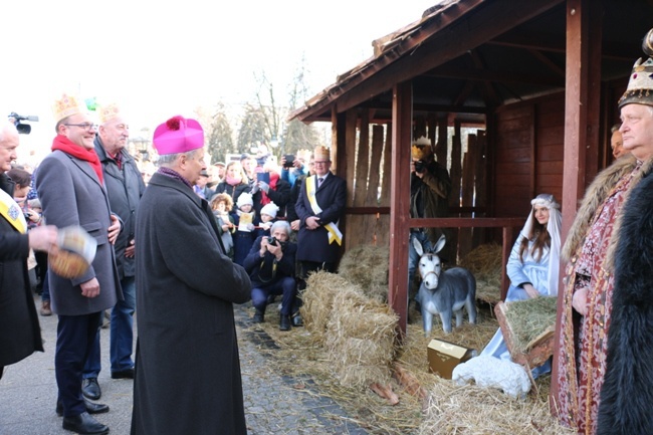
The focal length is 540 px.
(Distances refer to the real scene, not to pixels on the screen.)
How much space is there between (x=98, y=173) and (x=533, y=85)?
17.7 ft

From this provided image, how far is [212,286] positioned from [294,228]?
477 centimetres

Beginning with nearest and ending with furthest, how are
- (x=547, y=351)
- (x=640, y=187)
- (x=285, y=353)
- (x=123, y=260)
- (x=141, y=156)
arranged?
(x=640, y=187)
(x=547, y=351)
(x=123, y=260)
(x=285, y=353)
(x=141, y=156)

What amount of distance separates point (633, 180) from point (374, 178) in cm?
526

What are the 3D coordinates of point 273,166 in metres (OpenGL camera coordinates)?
(-0.86, 0.83, -8.83)

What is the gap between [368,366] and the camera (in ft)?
16.1

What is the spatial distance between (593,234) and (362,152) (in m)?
5.05

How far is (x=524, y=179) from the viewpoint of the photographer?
7395 mm

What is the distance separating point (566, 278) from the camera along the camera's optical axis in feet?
9.46

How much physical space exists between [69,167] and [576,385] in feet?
11.0

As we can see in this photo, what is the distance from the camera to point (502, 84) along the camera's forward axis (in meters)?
7.43

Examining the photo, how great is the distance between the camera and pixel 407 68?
509 centimetres

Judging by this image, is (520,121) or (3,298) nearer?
(3,298)

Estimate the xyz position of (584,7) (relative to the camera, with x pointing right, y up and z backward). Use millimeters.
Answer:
(1449, 1180, -3055)

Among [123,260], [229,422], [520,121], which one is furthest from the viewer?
[520,121]

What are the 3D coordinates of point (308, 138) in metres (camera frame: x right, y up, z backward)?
(-0.92, 4.14, -28.38)

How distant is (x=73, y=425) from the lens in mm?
3719

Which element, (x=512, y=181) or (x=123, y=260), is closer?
(x=123, y=260)

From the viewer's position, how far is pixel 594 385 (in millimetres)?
2543

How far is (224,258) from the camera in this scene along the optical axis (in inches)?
107

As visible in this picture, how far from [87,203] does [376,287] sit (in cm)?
361

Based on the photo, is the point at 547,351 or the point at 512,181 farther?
the point at 512,181

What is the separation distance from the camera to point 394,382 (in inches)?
192
